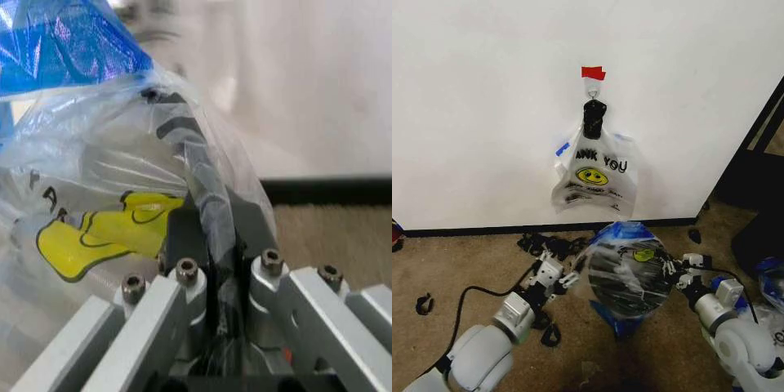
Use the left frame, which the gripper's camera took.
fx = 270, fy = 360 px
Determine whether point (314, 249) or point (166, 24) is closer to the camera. Point (166, 24)
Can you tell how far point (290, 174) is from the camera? Approximately 18.6 in
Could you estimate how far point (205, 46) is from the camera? Approximately 14.7 in
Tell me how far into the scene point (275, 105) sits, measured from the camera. Approximately 16.0 in
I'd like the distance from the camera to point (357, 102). Approximately 15.2 in
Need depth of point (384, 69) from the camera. Approximately 14.1 in
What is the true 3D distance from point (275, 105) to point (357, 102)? Approximately 4.3 in
